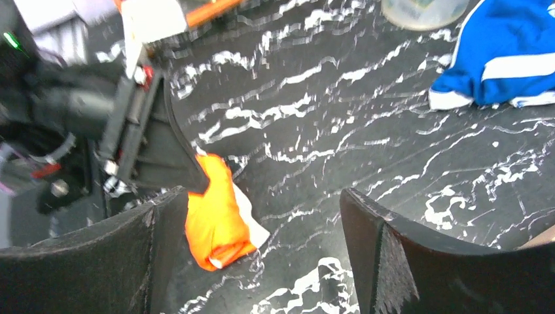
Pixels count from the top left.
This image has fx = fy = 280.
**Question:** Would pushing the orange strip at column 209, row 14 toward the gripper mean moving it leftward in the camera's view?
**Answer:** no

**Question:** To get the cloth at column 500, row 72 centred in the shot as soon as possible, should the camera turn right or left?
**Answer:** right

